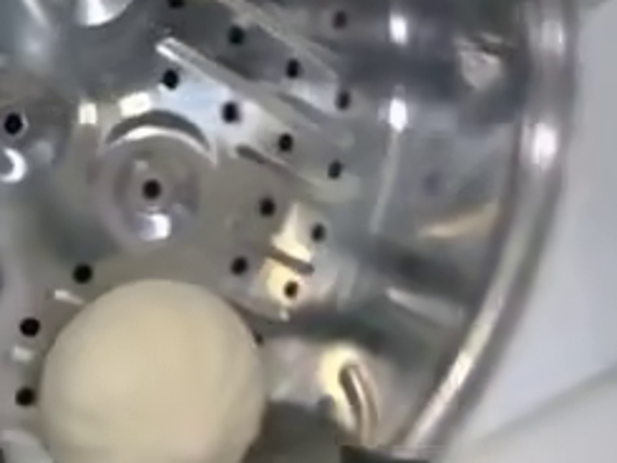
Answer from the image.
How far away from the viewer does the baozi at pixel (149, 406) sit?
24.8 cm
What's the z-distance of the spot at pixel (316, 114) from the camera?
29.9 cm
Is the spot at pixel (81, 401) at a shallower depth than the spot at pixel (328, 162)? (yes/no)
yes
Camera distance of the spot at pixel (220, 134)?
28.1 cm
